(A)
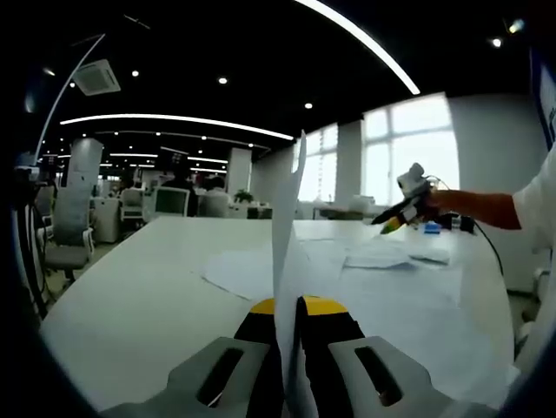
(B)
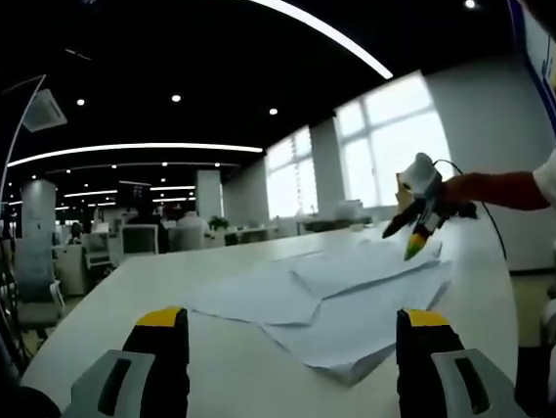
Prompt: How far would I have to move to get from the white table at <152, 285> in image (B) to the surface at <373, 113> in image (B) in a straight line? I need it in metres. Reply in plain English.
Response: The surface at <373, 113> in image (B) lies at a distance from the white table at <152, 285> in image (B) of about 3.245m.

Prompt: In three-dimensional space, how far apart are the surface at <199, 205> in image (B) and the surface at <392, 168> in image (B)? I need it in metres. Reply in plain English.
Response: A straight line from the surface at <199, 205> in image (B) to the surface at <392, 168> in image (B) would be 4.861m long.

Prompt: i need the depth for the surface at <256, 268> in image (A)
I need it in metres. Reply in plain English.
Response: Along the camera's viewing axis, the surface at <256, 268> in image (A) is 0.307m out.

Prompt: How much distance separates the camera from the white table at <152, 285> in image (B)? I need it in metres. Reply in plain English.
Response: By my estimate, the white table at <152, 285> in image (B) is 0.376m from the camera.

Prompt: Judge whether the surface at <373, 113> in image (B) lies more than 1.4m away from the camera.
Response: yes

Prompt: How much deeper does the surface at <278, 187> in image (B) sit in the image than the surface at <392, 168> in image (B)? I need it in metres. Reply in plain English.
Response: The surface at <278, 187> in image (B) is farther from the camera than the surface at <392, 168> in image (B) by 2.270m.

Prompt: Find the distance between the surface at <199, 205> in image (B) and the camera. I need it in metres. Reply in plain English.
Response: Measured from the camera, the surface at <199, 205> in image (B) is 5.525m away.

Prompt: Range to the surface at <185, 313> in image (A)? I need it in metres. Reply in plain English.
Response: Relative to the camera, the surface at <185, 313> in image (A) sits at a depth of 0.140m.

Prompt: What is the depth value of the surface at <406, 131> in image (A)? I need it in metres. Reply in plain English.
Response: By my estimate, the surface at <406, 131> in image (A) is 2.326m from the camera.

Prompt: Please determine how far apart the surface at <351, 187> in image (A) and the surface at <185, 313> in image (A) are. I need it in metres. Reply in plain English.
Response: In the real scene, the surface at <351, 187> in image (A) and the surface at <185, 313> in image (A) are separated by 3.367m, point to point.

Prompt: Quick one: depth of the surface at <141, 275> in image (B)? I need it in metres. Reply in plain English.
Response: The camera sees the surface at <141, 275> in image (B) at a depth of 0.457m.

